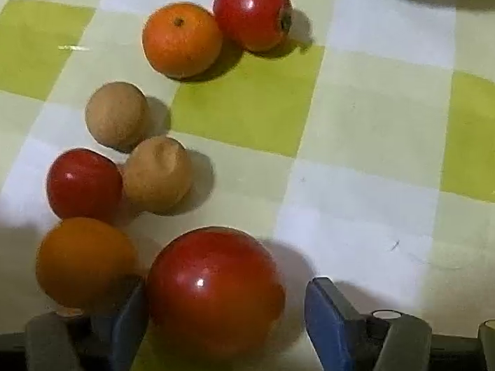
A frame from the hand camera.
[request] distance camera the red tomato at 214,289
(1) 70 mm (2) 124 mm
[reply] 2
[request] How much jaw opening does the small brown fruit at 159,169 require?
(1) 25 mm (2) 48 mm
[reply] 1
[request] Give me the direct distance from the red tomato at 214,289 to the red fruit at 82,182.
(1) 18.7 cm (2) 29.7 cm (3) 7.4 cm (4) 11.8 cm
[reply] 3
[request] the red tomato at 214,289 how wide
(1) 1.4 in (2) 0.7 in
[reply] 1
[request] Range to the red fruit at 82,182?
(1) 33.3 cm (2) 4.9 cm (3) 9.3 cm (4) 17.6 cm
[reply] 4
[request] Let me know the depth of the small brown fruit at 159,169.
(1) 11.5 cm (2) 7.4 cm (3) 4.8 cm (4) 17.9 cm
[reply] 4
